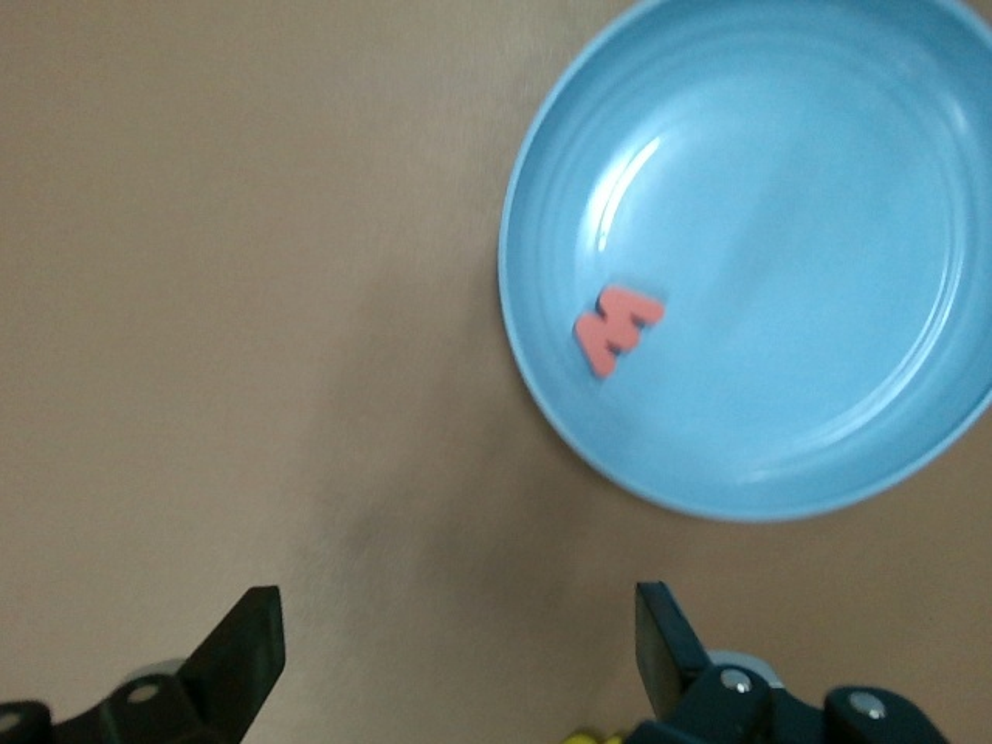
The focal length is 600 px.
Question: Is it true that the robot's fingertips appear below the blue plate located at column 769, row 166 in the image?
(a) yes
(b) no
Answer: (a)

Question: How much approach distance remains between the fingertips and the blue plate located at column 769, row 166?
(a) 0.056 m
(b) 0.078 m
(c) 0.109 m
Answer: (b)

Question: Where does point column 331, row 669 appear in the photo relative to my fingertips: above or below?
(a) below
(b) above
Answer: (a)

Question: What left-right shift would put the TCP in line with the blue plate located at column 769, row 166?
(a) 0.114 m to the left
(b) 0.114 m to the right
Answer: (b)

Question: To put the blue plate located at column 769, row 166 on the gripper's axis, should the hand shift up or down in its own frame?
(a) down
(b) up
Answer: (b)

